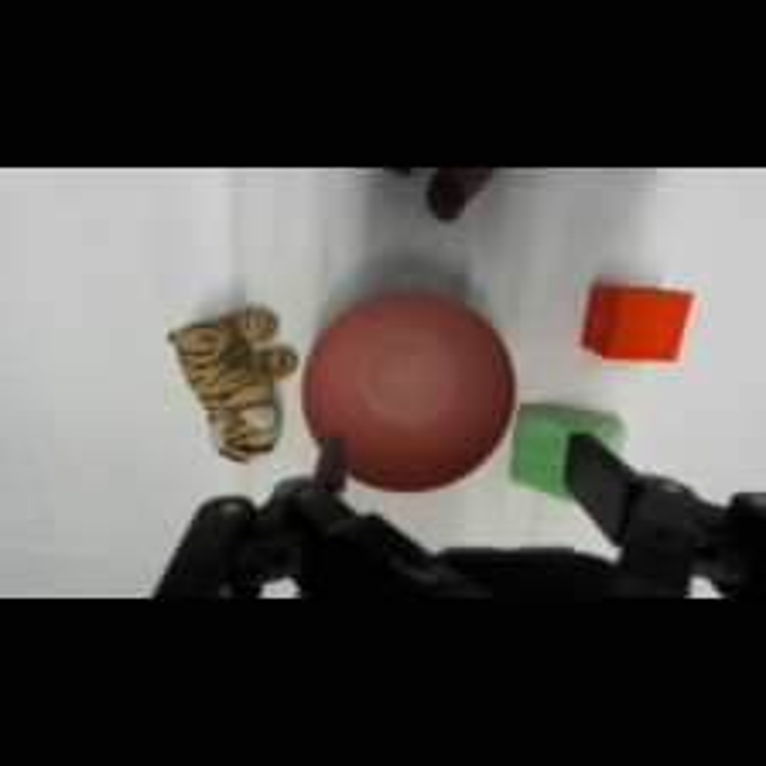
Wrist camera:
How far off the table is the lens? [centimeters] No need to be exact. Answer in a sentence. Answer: It's 39 cm up.
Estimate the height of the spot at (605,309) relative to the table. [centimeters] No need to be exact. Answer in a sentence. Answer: Its height is 3 cm.
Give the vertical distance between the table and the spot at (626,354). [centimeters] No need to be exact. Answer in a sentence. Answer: Its height is 5 cm.
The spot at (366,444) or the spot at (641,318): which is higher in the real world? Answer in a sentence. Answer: The spot at (641,318) is higher.
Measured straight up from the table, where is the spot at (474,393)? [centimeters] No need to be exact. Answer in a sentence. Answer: It's 2 cm up.
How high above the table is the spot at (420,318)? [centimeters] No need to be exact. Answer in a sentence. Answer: It's 2 cm up.
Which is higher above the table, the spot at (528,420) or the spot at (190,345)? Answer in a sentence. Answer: The spot at (190,345) is higher.
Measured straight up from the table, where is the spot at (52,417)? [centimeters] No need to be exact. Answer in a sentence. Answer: Its height is 0 cm.
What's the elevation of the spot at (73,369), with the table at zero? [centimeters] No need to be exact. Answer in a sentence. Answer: Its height is 0 cm.
